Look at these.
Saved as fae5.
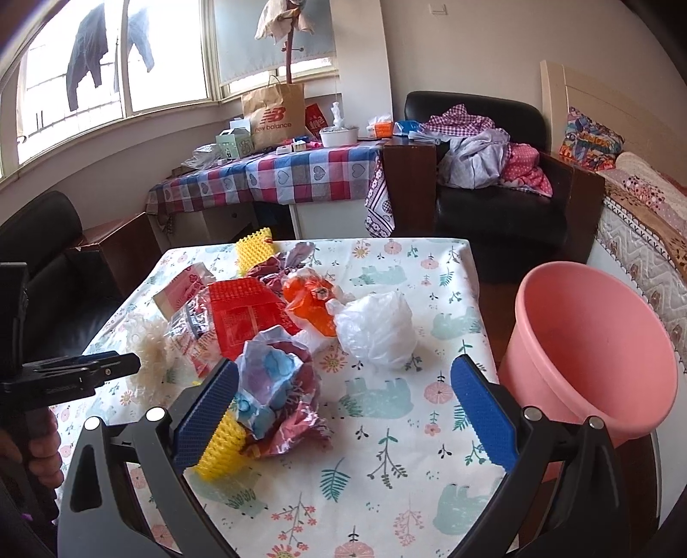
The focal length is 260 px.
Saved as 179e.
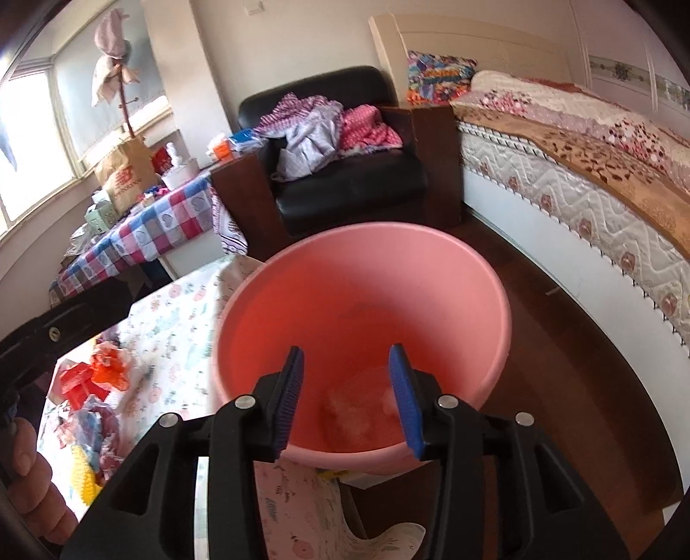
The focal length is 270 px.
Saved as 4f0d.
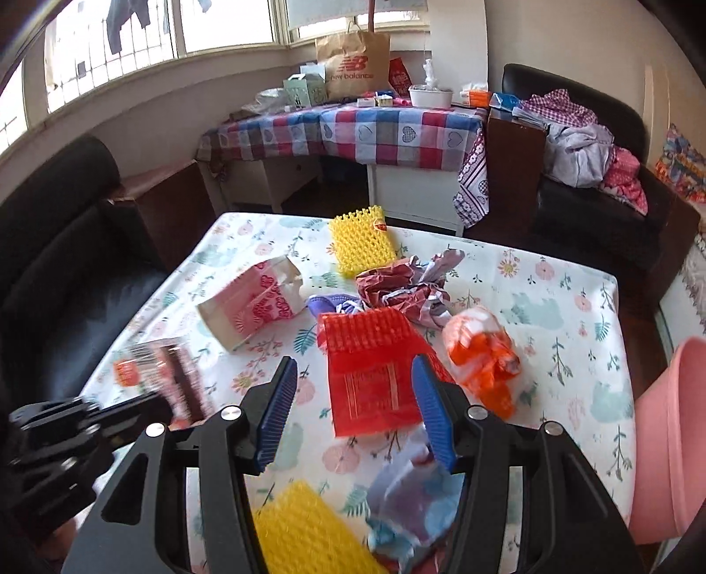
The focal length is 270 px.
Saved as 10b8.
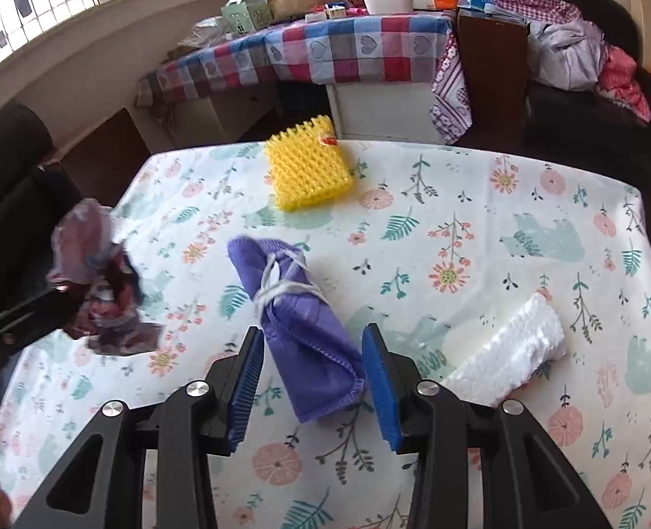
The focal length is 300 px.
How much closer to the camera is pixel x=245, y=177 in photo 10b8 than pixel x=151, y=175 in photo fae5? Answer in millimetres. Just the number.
907
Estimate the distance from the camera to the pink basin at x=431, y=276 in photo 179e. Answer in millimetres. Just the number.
254
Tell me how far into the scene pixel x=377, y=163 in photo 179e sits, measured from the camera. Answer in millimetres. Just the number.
922
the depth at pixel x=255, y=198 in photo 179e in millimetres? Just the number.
849
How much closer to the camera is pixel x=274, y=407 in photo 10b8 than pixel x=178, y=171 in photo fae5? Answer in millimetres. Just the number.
1117
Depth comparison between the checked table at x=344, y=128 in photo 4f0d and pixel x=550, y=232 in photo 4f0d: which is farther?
checked table at x=344, y=128 in photo 4f0d
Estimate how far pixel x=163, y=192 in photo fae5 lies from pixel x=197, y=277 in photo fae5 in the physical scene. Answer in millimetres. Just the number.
1275
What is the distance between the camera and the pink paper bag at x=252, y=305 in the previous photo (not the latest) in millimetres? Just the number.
214
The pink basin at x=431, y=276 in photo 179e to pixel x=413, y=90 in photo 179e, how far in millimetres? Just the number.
1360
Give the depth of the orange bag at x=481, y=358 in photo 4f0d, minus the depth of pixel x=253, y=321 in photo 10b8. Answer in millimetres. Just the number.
-27
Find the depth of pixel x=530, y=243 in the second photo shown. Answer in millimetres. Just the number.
725
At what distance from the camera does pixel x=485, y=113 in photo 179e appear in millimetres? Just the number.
772
